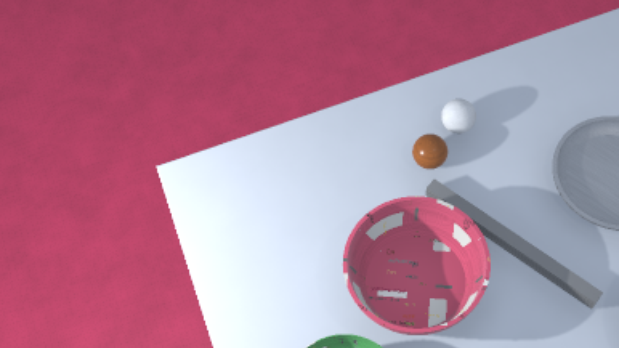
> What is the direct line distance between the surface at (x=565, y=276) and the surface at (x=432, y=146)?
20 centimeters.
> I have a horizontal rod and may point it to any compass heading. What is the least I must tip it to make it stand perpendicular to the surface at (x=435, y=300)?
90 degrees.
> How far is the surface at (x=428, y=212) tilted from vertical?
16 degrees.
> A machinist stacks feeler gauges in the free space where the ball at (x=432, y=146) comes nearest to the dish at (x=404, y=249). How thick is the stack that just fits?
6 centimeters.
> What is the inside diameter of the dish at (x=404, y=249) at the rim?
14 centimeters.
